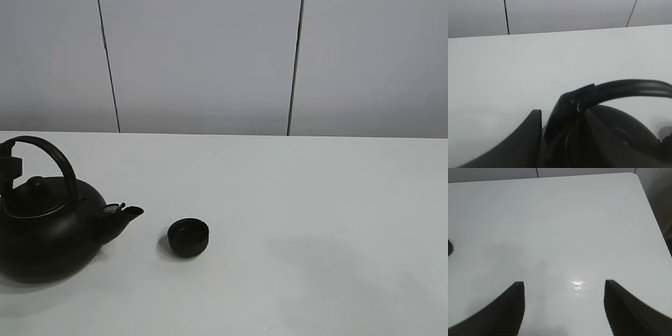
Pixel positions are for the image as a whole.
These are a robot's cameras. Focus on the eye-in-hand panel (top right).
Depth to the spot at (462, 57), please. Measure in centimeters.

38.3

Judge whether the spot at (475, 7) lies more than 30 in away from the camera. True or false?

false

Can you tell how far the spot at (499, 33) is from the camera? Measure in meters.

0.574

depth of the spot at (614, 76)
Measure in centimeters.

37.9

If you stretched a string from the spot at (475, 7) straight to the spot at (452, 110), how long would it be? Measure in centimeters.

30.8

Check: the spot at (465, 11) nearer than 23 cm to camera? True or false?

false

